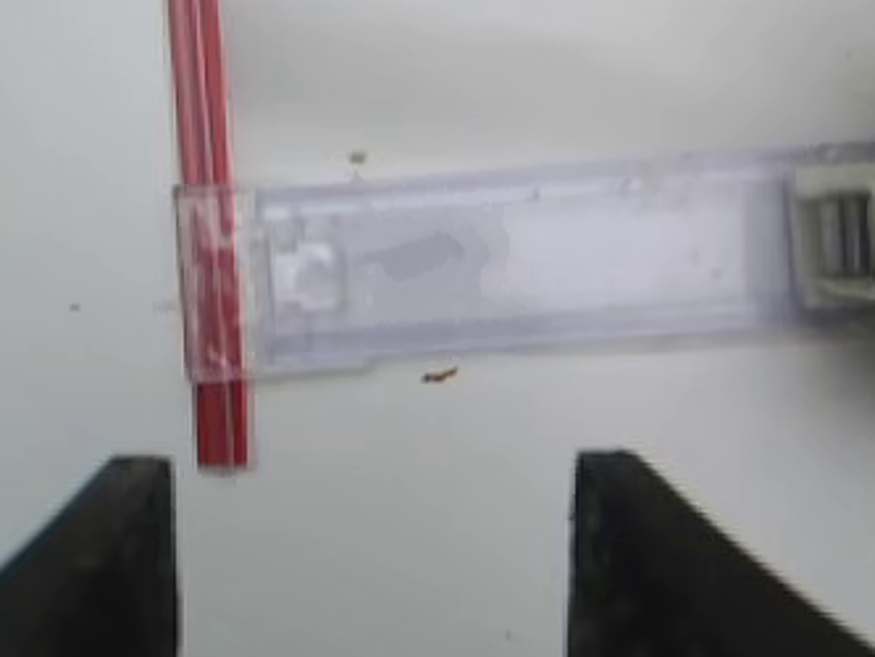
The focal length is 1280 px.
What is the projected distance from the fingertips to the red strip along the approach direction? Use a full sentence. The gripper's remaining advance to be level with the red strip is 12.8 cm.
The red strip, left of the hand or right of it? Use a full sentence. Aligning the TCP with the red strip requires a shift to the left.
